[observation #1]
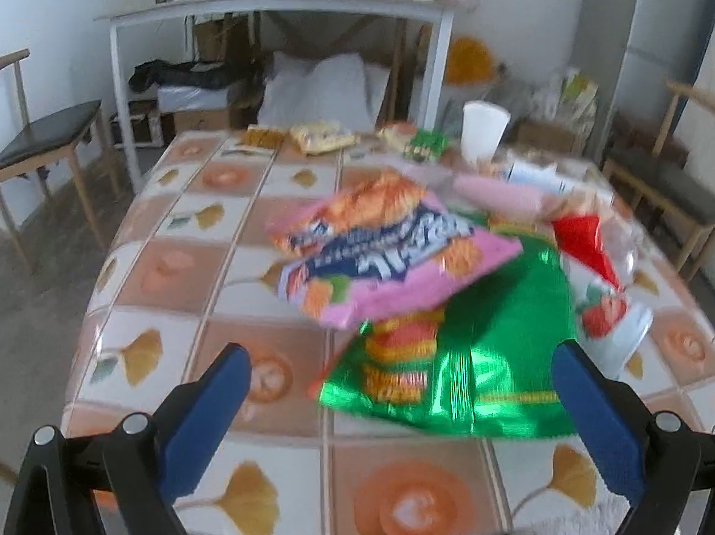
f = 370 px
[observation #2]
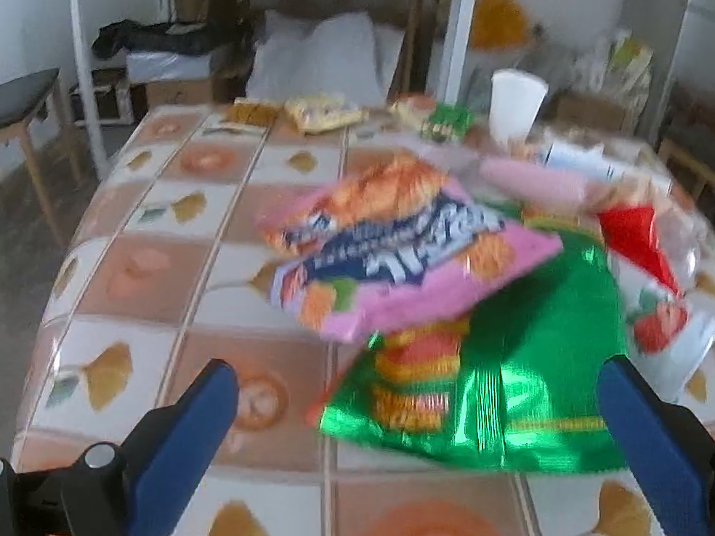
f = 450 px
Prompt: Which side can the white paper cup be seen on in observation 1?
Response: Right.

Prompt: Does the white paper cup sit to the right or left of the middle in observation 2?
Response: Right.

